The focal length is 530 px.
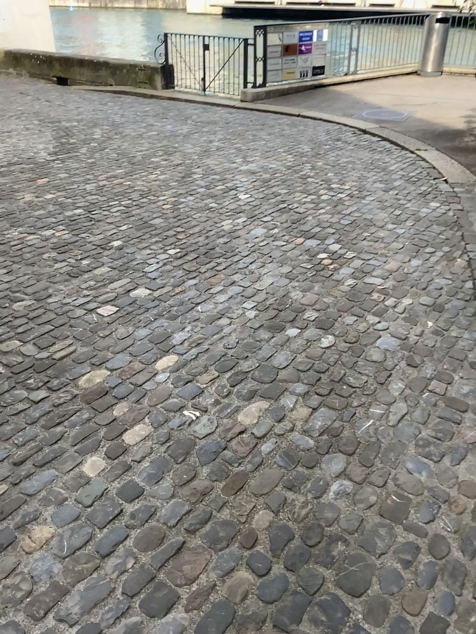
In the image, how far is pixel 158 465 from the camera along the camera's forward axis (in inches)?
76.9

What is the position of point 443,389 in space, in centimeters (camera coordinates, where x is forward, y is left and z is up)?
(239, -94, -36)

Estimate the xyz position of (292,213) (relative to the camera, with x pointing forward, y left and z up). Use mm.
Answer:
(4449, -470, 822)

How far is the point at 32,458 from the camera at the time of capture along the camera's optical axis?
1.97 m

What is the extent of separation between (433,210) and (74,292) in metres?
3.11

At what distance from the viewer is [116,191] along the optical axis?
16.1 ft

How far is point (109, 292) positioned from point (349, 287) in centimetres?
147

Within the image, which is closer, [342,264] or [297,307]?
[297,307]

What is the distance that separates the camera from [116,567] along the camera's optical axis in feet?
5.22

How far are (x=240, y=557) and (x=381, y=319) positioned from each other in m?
1.67

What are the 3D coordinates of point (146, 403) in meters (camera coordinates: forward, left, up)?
(2.27, 0.39, -0.40)

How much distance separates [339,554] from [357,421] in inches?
25.6

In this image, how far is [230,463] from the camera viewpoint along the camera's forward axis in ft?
6.48

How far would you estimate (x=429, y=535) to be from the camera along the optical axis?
1.71 m

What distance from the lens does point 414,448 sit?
2.06 meters

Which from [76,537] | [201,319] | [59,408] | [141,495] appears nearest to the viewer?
[76,537]

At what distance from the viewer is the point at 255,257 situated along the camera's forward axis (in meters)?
3.63

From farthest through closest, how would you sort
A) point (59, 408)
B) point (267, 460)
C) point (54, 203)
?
point (54, 203) → point (59, 408) → point (267, 460)

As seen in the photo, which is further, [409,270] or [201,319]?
[409,270]

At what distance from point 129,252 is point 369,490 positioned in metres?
2.42

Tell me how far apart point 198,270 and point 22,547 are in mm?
2100

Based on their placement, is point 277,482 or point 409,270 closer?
point 277,482

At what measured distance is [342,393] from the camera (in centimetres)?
234
